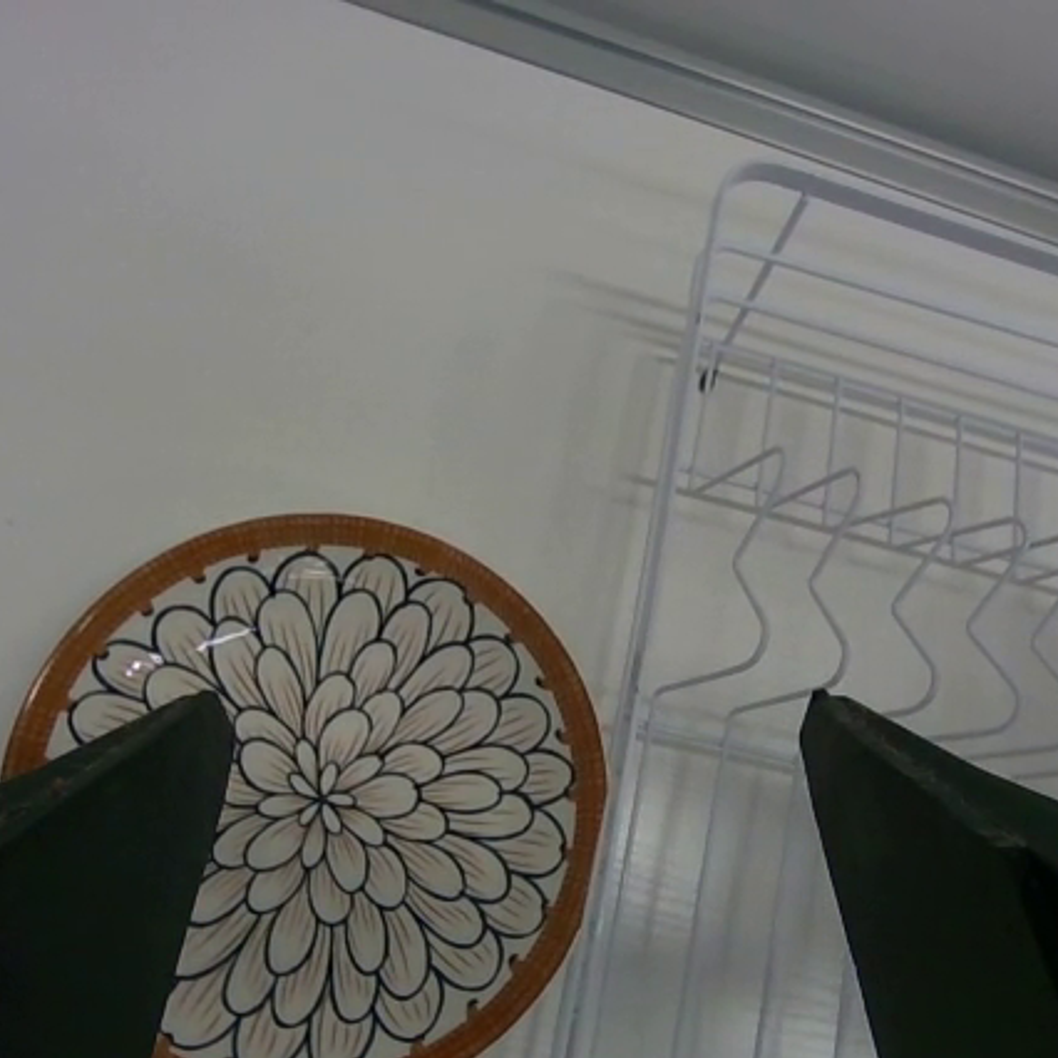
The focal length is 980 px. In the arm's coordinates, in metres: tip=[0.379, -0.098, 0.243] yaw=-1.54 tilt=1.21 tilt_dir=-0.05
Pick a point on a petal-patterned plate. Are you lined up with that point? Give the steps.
Petal-patterned plate: at (403, 858)
Going straight down, the gripper lands at: (402, 845)
Offset right in the picture ≈ 0.000 m
Offset up in the picture ≈ -0.005 m
Picture right, in the arm's axes = (cos(yaw), sin(yaw)) = (cos(-1.54), sin(-1.54)) = (0.031, -1.000)
Picture up, in the arm's axes = (-sin(yaw), cos(yaw)) = (1.000, 0.031)
Move = offset right × picture right + offset up × picture up = 0.000 × (0.031, -1.000) + (-0.005) × (1.000, 0.031) = (-0.005, 0.000) m
Target = tip + move = (0.379, -0.098) + (-0.005, 0.000) = (0.374, -0.098) m
Distance to move = √((-0.005)² + 0.000²) = 0.005 m
Lined up (within 0.02 m)? 0.005 < 0.02, so yes
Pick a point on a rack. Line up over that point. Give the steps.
Rack: at (967, 490)
Going straight down, the gripper lands at: (402, 845)
Offset right in the picture ≈ 0.258 m
Offset up in the picture ≈ 0.165 m
Picture right, in the arm's axes = (cos(yaw), sin(yaw)) = (cos(-1.54), sin(-1.54)) = (0.031, -1.000)
Picture up, in the arm's axes = (-sin(yaw), cos(yaw)) = (1.000, 0.031)
Move = offset right × picture right + offset up × picture up = 0.258 × (0.031, -1.000) + 0.165 × (1.000, 0.031) = (0.173, -0.253) m
Target = tip + move = (0.379, -0.098) + (0.173, -0.253) = (0.552, -0.351) m
Distance to move = √(0.173² + (-0.253)²) = 0.306 m
Lined up to begin with (within 0.02 m)? 0.306 ≥ 0.02, so no
